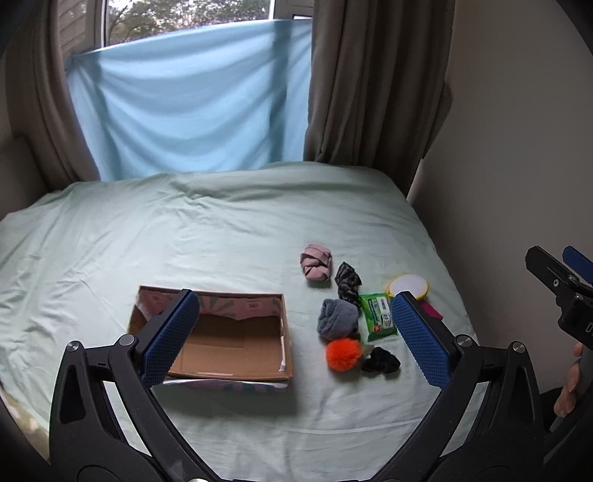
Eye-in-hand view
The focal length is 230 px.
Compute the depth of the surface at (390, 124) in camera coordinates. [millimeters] 848
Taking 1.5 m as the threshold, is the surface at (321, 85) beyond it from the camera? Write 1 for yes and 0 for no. 0
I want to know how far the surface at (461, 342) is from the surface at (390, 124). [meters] 0.986
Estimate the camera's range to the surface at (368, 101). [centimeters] 76.8
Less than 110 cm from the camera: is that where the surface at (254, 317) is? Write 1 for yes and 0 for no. 1
